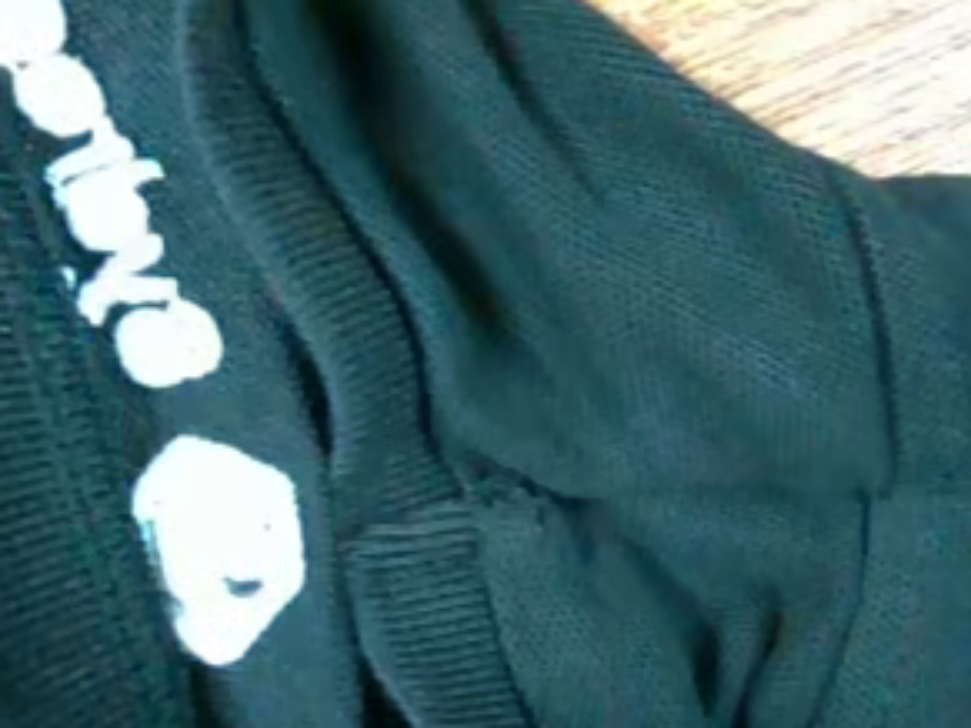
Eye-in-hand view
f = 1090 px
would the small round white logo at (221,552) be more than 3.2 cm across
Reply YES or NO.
NO

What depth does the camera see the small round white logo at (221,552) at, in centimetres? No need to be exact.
10 cm

